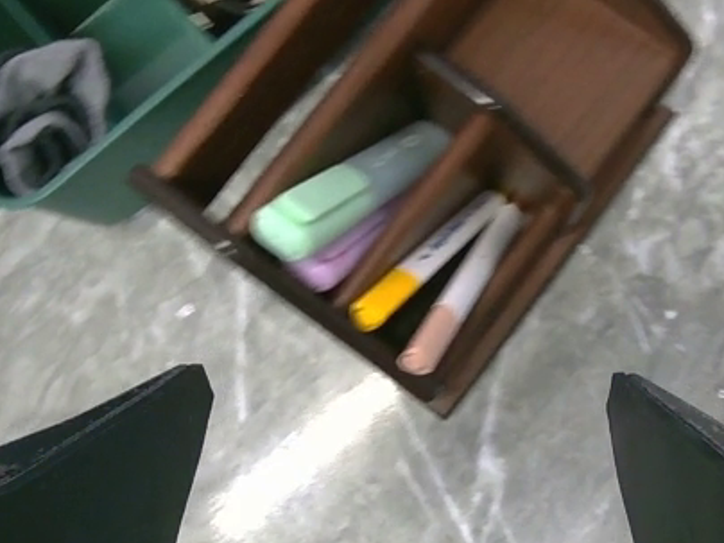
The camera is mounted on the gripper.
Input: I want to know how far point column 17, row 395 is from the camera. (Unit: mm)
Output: 396mm
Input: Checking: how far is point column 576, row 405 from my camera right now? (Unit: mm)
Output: 349mm
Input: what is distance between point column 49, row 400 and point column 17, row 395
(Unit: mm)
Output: 19mm
